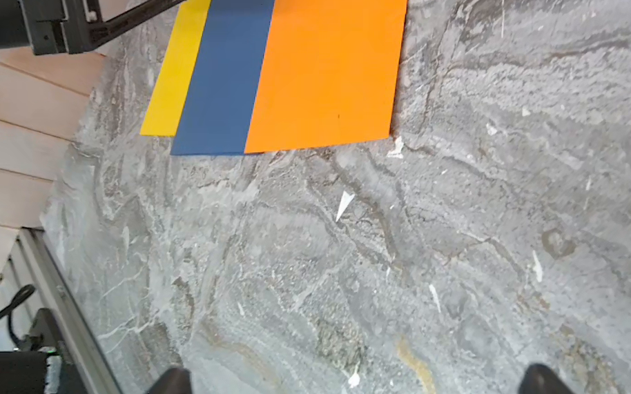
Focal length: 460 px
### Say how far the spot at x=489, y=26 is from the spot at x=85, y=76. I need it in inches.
Approx. 25.8 inches.

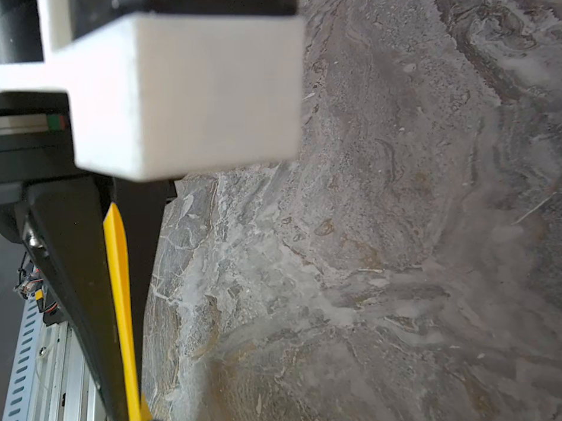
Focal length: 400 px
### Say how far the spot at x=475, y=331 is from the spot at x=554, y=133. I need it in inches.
Approx. 5.5 inches.

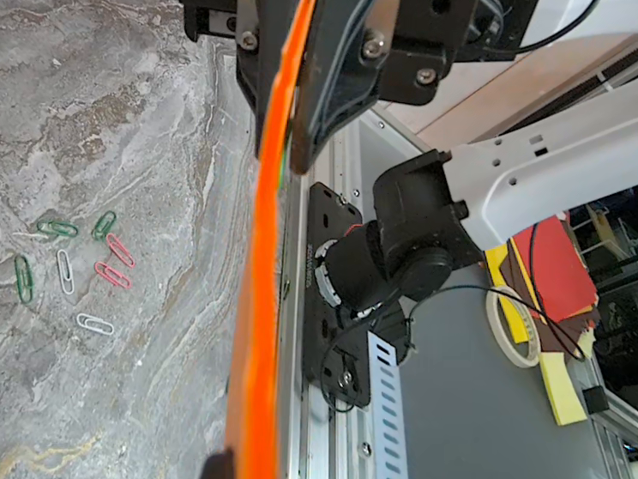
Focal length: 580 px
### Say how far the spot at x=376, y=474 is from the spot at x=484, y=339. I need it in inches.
Approx. 10.7 inches.

